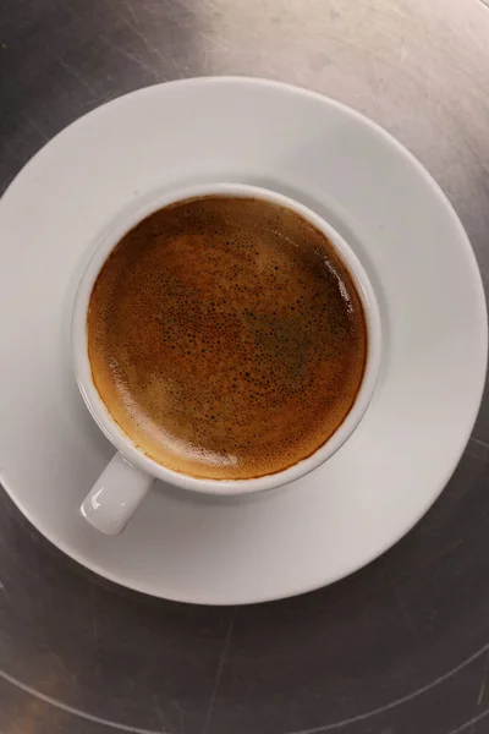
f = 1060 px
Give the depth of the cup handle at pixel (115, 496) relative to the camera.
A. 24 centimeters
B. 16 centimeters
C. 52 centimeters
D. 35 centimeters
A.
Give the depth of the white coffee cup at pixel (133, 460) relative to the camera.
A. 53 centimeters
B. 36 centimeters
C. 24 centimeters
C.
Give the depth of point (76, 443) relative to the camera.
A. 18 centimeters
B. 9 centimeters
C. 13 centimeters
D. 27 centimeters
D.
